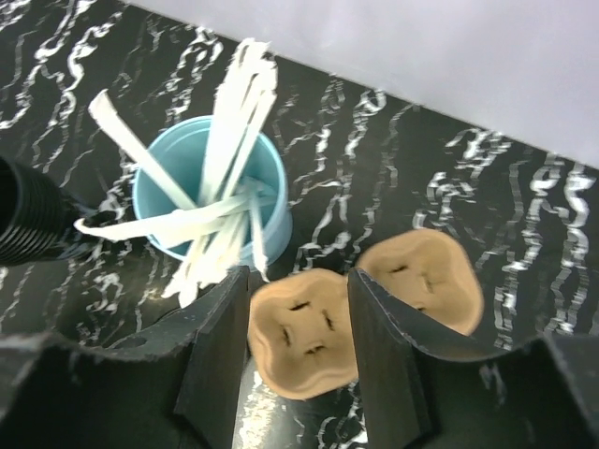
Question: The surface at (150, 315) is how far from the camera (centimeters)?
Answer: Approx. 38.9 cm

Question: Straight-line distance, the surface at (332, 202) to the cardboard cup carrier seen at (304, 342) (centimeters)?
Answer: Approx. 15.4 cm

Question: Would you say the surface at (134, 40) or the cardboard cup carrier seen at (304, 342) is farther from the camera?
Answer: The surface at (134, 40)

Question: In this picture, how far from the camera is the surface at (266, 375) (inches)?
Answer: Approx. 12.5 in

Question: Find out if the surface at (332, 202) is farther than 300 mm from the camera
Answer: Yes

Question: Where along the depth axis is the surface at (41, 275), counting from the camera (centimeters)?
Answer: Approx. 39.5 cm

